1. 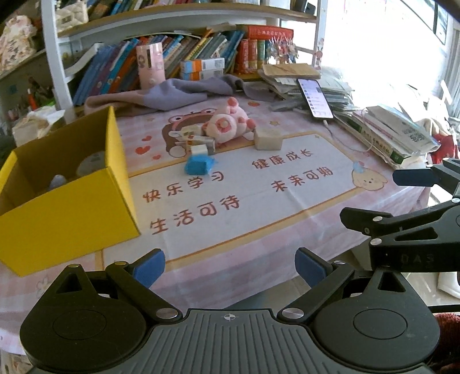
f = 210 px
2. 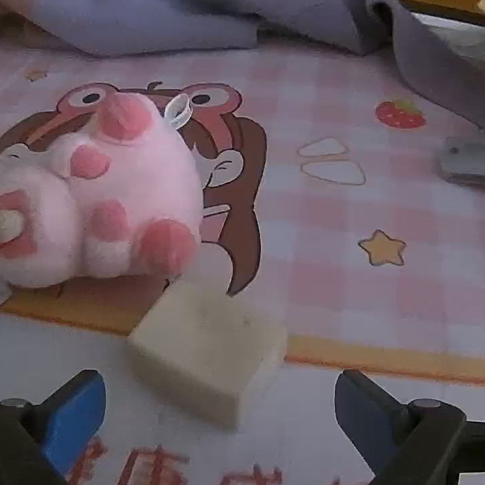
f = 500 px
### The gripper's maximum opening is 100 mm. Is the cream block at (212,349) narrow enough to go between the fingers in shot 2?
yes

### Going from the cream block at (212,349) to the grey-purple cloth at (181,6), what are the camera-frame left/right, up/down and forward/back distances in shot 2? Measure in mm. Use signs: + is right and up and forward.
(-30, +251, +207)

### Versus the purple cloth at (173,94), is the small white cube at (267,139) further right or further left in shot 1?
right

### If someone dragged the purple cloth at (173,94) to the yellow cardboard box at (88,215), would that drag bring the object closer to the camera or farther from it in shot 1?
closer

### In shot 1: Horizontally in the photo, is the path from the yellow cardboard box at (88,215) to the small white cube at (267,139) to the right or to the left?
right

